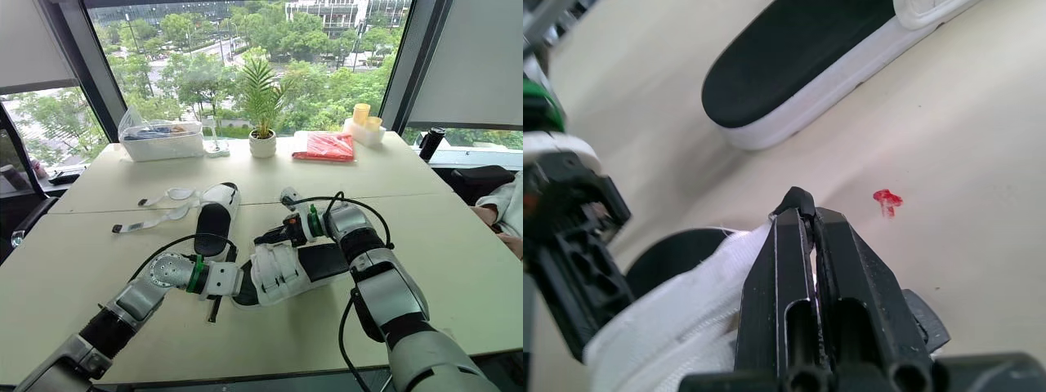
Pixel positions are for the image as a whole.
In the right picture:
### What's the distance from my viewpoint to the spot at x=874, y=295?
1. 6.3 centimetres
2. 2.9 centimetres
1.

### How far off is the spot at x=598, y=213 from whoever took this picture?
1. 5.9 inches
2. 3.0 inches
1.

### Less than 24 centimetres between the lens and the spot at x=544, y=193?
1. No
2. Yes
2.

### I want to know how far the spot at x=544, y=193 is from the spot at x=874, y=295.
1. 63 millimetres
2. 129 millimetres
2.

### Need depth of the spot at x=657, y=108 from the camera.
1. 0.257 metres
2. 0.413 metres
1.

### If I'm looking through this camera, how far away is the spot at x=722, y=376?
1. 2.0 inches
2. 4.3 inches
1.

